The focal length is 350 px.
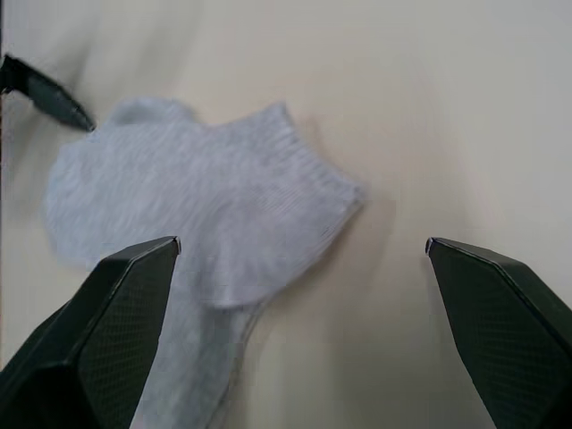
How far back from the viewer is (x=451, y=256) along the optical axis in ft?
0.296

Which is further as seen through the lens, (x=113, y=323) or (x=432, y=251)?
(x=432, y=251)

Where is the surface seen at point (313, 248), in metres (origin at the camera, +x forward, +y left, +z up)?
(0.123, -0.009, -0.013)

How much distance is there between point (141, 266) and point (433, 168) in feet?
0.325

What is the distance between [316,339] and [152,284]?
0.059 m

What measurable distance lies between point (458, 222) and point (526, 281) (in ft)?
0.157

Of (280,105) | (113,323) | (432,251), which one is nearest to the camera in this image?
(113,323)

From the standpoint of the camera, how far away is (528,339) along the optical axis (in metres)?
0.062

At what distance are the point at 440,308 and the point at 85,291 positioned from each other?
92 mm

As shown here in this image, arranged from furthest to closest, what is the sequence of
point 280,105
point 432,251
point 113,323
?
1. point 280,105
2. point 432,251
3. point 113,323

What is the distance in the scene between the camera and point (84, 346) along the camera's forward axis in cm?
5.6

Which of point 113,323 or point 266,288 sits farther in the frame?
point 266,288

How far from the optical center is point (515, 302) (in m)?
0.065

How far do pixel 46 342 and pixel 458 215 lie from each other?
0.370 ft

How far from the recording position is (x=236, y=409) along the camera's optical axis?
0.391 feet

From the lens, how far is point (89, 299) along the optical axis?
0.210ft

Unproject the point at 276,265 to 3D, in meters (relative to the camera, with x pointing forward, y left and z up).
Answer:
(0.125, 0.003, -0.020)

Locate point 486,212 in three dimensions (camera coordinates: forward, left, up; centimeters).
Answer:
(11.2, -6.4, -0.1)

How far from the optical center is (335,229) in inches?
4.86

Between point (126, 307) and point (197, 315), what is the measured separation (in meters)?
0.067

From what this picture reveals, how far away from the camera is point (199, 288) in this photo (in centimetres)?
13.3

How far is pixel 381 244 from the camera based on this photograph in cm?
11.9
